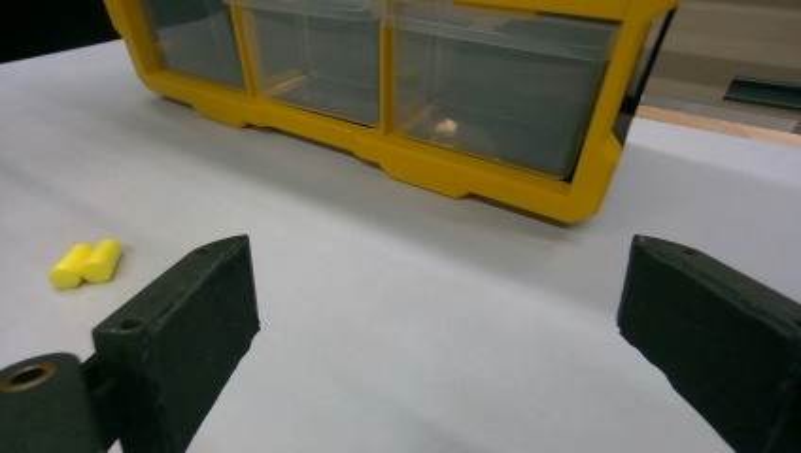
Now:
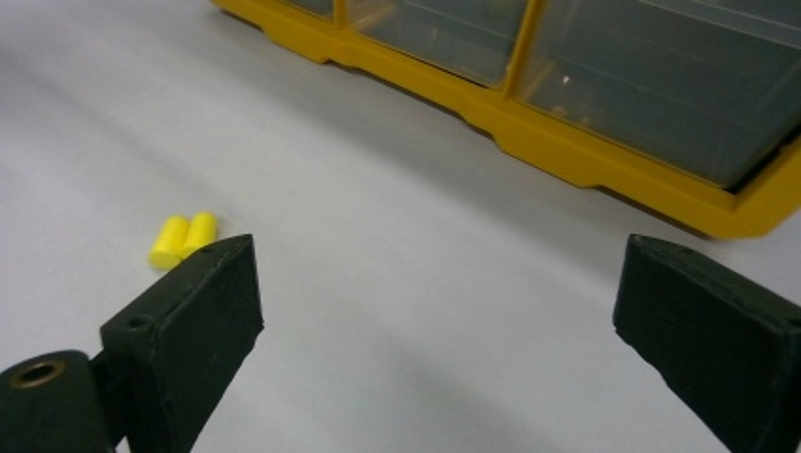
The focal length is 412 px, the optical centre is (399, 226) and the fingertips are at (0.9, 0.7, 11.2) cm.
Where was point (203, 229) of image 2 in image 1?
[104, 250]
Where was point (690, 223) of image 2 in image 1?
[543, 213]
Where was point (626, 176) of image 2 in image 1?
[486, 181]
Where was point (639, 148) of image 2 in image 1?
[496, 158]
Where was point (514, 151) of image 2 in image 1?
[400, 176]
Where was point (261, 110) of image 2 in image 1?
[181, 165]
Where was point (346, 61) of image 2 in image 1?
[260, 122]
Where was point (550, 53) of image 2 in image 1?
[428, 98]
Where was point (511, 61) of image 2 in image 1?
[384, 102]
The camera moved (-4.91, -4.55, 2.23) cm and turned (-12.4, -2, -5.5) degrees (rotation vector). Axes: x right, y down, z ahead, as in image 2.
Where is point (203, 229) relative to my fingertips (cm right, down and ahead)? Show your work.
Match in image 1: (104, 250)
Lens distortion: small
Corrected for the turn = (104, 250) rotated by (12.4, 2, 5.5) degrees = (124, 133)
Parallax in y = 133 − 229 = -96 px
Pixels from centre = 133 − 226 = -93 px
Depth = (focal length × move down − pixels from centre × move ahead) ÷ parallax = (412 × (-4.55) − (-93) × 2.23) ÷ (-96) = (-1874.6 − (-207.39)) ÷ (-96) = -1667.21 ÷ (-96) = 17.4 cm
Right of the camera = (x − centre x) × depth ÷ focal length = (203 − 399) × 17.4 ÷ 412 = -8.3 cm
Down from the camera = (y − centre y) × depth ÷ focal length = (229 − 226) × 17.4 ÷ 412 = 0.1 cm
Offset = (right, down, depth) − fingertips = (-8.3, 0.1, 17.4) − (0.9, 0.7, 11.2) = (-9.2, -0.6, 6.2) cm
Between the fingers? no
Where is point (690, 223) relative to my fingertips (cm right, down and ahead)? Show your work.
Match in image 1: (543, 213)
Lens distortion: small
Corrected for the turn = (543, 213) rotated by (12.4, 2, 5.5) degrees = (569, 136)
Parallax in x = 569 − 690 = -121 px
Pixels from centre = 569 − 399 = 170 px
Depth = (focal length × move right − pixels from centre × move ahead) ÷ parallax = (412 × (-4.91) − 170 × 2.23) ÷ (-121) = (-2022.92 − 379.1) ÷ (-121) = -2402.02 ÷ (-121) = 19.9 cm
Right of the camera = (x − centre x) × depth ÷ focal length = (690 − 399) × 19.9 ÷ 412 = 14.1 cm
Down from the camera = (y − centre y) × depth ÷ focal length = (223 − 226) × 19.9 ÷ 412 = -0.1 cm
Offset = (right, down, depth) − fingertips = (14.1, -0.1, 19.9) − (0.9, 0.7, 11.2) = (13.2, -0.8, 8.7) cm
Between the fingers? no
